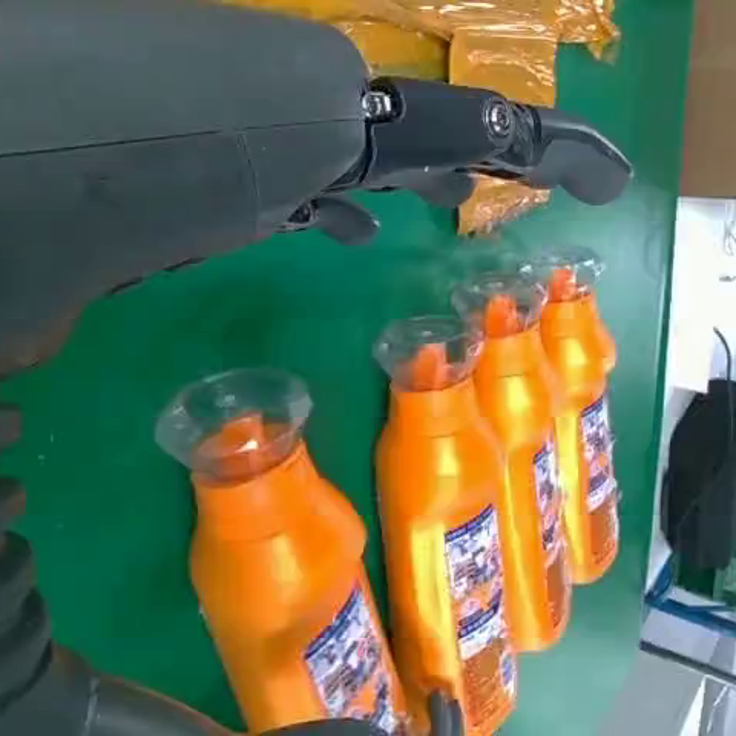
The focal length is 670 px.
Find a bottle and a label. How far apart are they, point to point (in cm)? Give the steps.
Bottle: at (276, 571), depth ≈ 27.6 cm
Label: at (344, 658), depth ≈ 30.3 cm
Offset across the image ≈ 5.4 cm
Depth offset = 30.3 − 27.6 = 2.7 cm
Straight-line distance = √(offset across the image² + depth offset²) = √(5.4² + 2.7²) = 6.0 cm
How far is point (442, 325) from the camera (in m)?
0.404
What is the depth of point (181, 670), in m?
0.309
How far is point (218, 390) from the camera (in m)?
0.283
